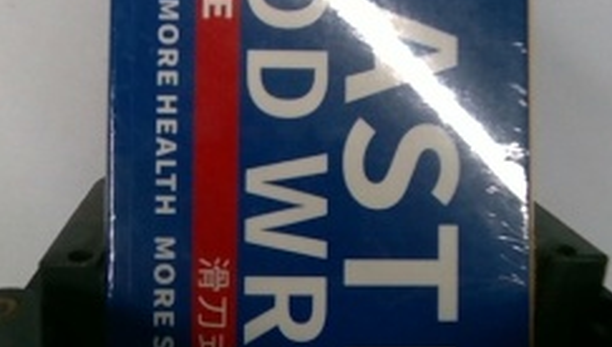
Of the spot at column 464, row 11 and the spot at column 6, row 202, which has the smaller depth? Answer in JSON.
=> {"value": "spot at column 464, row 11"}
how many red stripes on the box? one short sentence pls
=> There is one red stripe on the box.
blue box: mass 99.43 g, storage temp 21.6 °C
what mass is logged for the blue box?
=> 99.43 g
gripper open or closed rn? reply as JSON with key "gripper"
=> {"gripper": "open"}
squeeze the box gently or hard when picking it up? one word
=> Gently
